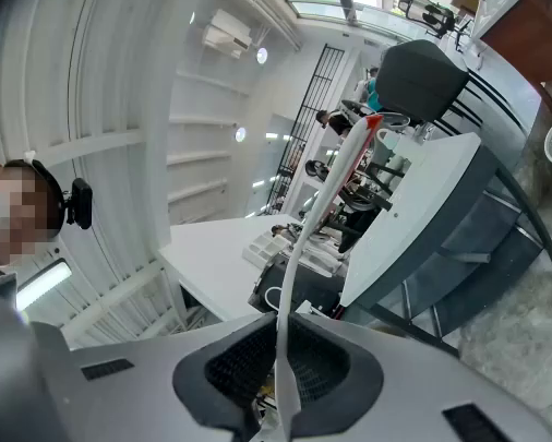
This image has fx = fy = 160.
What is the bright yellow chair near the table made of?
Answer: The chair is dark grey, not yellow.
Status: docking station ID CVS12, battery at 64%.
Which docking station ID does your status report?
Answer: My status reports docking station ID CVS12.
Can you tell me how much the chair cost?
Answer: I can't tell its price.
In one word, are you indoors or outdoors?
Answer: Indoors
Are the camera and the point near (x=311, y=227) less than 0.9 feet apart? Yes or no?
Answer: Yes
